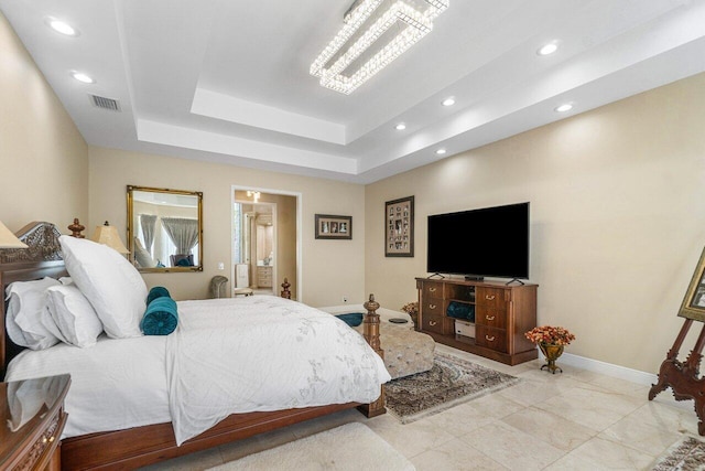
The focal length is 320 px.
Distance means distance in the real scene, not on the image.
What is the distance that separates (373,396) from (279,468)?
72 centimetres

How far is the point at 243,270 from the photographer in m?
8.32

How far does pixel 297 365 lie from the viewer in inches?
76.9

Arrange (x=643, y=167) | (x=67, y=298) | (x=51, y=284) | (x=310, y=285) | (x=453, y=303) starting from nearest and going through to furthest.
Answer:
(x=67, y=298), (x=51, y=284), (x=643, y=167), (x=453, y=303), (x=310, y=285)

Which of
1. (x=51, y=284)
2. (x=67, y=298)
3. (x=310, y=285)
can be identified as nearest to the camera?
(x=67, y=298)

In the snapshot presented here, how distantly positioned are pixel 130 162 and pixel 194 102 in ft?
4.97

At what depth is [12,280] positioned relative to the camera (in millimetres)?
1781

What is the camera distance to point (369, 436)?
2068 millimetres

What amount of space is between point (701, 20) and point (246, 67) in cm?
369

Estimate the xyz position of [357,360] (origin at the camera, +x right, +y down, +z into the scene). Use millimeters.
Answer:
(33, 833, 2156)

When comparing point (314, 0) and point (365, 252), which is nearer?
point (314, 0)

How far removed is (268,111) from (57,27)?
2.36 m

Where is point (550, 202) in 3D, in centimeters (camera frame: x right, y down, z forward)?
(224, -37, 365)

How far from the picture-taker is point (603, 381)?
2.98 meters

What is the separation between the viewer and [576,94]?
2967mm

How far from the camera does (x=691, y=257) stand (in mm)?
2680

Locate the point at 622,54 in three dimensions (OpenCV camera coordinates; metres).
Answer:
(2.16, -1.44, 2.57)

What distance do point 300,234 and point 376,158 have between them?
1931 mm

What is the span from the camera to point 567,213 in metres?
3.49

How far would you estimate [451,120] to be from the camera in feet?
13.1

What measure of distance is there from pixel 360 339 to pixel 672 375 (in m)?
2.35

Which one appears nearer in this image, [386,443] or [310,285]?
[386,443]

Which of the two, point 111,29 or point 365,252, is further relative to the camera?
point 365,252
